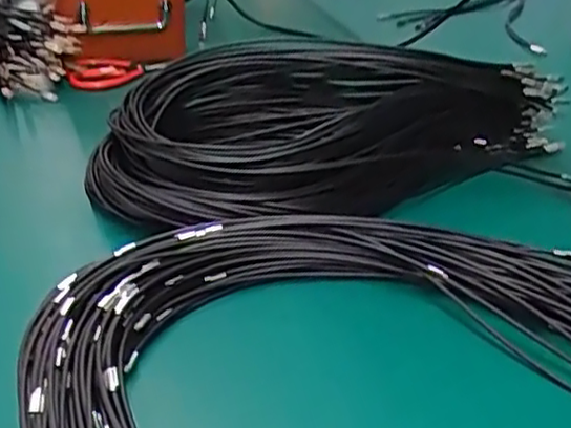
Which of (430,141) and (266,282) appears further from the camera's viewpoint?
(430,141)

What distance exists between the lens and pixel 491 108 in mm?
715

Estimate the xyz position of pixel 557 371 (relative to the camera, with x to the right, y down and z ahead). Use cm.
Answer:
(18.1, 10.5, 47.4)

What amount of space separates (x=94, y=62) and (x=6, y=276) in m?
0.412

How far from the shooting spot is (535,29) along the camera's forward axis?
4.032 ft

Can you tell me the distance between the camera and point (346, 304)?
0.530 m

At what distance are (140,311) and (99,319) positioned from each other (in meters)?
0.027

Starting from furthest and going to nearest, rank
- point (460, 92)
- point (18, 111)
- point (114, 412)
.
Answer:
point (18, 111) → point (460, 92) → point (114, 412)

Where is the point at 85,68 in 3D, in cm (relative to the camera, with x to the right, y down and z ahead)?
(-23.8, -17.3, 84.9)

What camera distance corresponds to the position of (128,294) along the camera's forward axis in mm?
481

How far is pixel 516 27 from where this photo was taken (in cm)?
118.0

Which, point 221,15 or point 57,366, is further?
point 221,15

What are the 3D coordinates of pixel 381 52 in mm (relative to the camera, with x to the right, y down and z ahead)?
(96, -160, 708)

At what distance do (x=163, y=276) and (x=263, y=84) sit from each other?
277 mm

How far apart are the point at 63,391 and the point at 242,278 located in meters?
0.161

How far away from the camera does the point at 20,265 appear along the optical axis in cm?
107.9

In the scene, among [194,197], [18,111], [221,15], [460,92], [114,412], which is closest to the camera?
[114,412]

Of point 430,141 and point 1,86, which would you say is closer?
point 430,141

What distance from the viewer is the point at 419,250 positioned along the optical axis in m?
0.541

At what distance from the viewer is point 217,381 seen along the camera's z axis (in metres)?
0.490

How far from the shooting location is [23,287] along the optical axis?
1.112m

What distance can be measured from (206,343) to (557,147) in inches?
18.23

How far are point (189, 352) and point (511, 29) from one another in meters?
0.897
